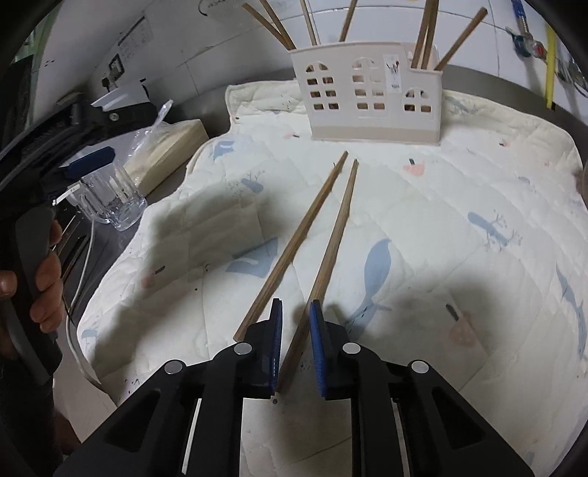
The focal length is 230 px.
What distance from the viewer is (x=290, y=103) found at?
35.1 centimetres

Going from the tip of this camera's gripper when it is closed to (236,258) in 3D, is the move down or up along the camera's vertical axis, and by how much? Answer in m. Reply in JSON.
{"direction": "up", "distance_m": 0.029}

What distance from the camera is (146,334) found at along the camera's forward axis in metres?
0.154

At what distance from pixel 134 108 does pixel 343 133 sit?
0.261 metres

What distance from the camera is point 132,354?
0.466 feet

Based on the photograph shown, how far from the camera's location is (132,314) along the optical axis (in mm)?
171

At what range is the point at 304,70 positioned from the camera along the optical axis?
0.223 m

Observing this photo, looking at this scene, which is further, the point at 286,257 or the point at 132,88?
the point at 132,88

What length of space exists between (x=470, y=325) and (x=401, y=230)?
9.1 cm

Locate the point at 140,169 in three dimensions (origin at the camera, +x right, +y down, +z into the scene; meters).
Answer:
(-0.298, -0.156, 0.346)

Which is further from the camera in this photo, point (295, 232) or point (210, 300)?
point (295, 232)

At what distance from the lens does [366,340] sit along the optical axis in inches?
4.64

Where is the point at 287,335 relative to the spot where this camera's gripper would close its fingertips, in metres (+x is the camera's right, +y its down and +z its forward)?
(-0.005, 0.017, 0.004)

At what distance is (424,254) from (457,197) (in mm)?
86

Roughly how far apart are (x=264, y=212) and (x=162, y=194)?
25.3 cm

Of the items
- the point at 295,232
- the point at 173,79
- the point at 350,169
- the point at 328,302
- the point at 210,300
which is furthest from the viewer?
the point at 173,79

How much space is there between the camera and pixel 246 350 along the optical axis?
0.076 m

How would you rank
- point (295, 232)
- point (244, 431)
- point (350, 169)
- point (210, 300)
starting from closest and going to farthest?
1. point (244, 431)
2. point (210, 300)
3. point (295, 232)
4. point (350, 169)

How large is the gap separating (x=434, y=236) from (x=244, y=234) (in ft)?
0.537

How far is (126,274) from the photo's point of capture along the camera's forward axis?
0.211 meters

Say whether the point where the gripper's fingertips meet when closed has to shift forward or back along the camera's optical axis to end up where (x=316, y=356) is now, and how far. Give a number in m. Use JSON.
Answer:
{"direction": "back", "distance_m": 0.047}

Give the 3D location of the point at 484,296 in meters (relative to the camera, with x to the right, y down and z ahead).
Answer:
(0.128, 0.032, 0.109)

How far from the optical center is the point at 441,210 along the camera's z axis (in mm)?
166

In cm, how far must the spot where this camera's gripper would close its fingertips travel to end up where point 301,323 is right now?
1.2

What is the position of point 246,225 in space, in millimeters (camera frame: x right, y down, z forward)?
(-45, -23, 211)

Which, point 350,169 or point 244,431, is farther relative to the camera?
point 350,169

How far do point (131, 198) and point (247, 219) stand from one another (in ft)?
0.835
